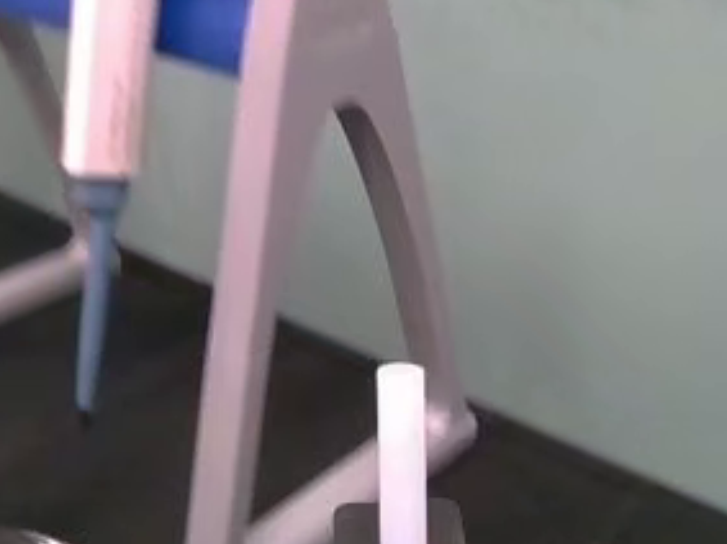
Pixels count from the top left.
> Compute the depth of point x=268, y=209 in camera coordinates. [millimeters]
347 millimeters, roughly.
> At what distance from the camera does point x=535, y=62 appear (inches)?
Maybe 28.6 inches.
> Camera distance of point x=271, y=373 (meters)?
Approximately 0.554 meters.
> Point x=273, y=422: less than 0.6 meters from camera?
Yes.
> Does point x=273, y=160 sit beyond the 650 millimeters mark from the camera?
No.
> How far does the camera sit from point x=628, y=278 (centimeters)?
I'd say 75.1 centimeters.
